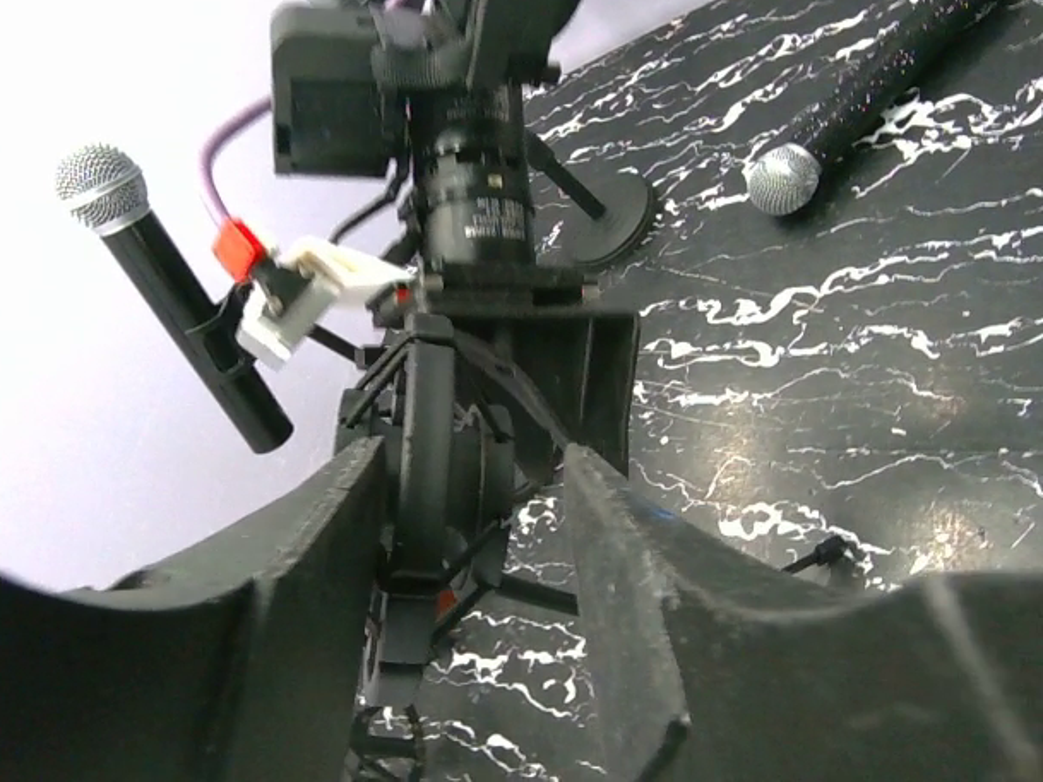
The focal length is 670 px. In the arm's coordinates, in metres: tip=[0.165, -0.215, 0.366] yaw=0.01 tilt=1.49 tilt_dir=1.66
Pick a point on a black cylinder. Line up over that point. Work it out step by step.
Black cylinder: at (470, 166)
Spot straight below the gripper: (473, 458)
Error right in the picture ≈ -0.046 m
Error up in the picture ≈ 0.177 m
Picture right, in the arm's axes = (cos(yaw), sin(yaw)) = (cos(0.01), sin(0.01)) = (1.000, 0.010)
Picture up, in the arm's axes = (-sin(yaw), cos(yaw)) = (-0.010, 1.000)
Move = error right × picture right + error up × picture up = -0.046 × (1.000, 0.010) + 0.177 × (-0.010, 1.000) = (-0.048, 0.177) m
Goal = tip + move = (0.165, -0.215) + (-0.048, 0.177) = (0.117, -0.038) m
Distance to move = √((-0.048)² + 0.177²) = 0.183 m
Lined up already (within 0.02 m)? 0.183 ≥ 0.02, so no
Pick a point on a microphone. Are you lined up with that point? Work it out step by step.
Microphone: at (101, 183)
Spot straight below the gripper: (473, 458)
Error right in the picture ≈ -0.251 m
Error up in the picture ≈ 0.240 m
Picture right, in the arm's axes = (cos(yaw), sin(yaw)) = (cos(0.01), sin(0.01)) = (1.000, 0.010)
Picture up, in the arm's axes = (-sin(yaw), cos(yaw)) = (-0.010, 1.000)
Move = error right × picture right + error up × picture up = -0.251 × (1.000, 0.010) + 0.240 × (-0.010, 1.000) = (-0.253, 0.237) m
Goal = tip + move = (0.165, -0.215) + (-0.253, 0.237) = (-0.088, 0.022) m
Distance to move = √((-0.253)² + 0.237²) = 0.347 m
Lined up (within 0.02 m)? 0.347 ≥ 0.02, so no
